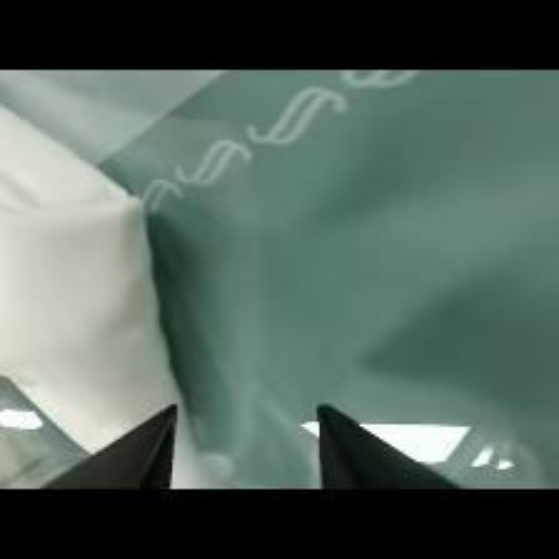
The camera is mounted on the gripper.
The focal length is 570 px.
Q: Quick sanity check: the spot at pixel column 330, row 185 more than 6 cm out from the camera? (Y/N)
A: Y
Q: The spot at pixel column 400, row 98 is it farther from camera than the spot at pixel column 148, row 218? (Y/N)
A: N
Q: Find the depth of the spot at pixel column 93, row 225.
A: 20.1 cm
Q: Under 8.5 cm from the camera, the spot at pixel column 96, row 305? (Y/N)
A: N
